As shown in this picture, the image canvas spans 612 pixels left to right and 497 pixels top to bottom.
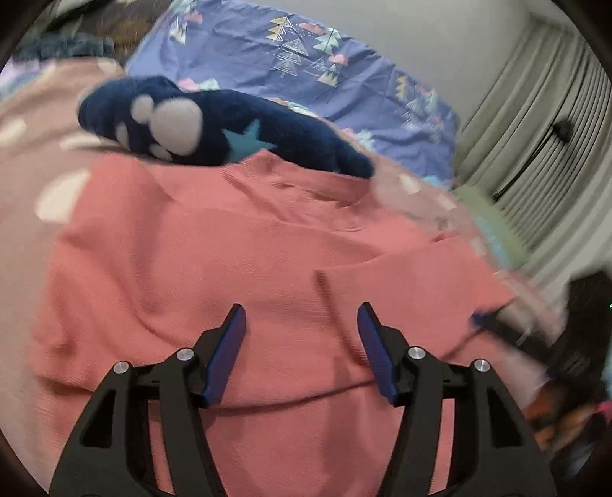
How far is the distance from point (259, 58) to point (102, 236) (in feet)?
2.746

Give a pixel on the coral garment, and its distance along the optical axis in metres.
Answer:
[245, 268], 0.131 metres

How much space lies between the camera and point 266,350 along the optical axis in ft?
0.345

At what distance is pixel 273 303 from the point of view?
0.408 ft

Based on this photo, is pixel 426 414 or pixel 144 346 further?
pixel 144 346

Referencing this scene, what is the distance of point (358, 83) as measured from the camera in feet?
2.451

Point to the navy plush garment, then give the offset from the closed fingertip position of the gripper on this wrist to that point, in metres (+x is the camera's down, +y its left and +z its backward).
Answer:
[214,126], offset (-0.151, 0.085, -0.061)

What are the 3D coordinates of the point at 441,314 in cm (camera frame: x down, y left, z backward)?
(5.6, -11.6, -16.7)

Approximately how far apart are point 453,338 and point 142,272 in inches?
8.71

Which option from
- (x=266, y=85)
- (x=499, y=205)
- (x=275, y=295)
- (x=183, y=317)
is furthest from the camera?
(x=499, y=205)

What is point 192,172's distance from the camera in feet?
0.563

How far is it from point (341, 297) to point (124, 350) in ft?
0.404

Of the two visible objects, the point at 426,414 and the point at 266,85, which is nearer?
the point at 426,414

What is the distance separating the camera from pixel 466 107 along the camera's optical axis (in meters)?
1.032

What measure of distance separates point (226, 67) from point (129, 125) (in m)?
0.649

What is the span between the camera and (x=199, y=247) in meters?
0.126

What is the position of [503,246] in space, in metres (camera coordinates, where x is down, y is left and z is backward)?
(-0.005, -0.867, -0.734)

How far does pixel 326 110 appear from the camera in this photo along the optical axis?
29.72 inches

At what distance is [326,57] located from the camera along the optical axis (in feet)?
2.191
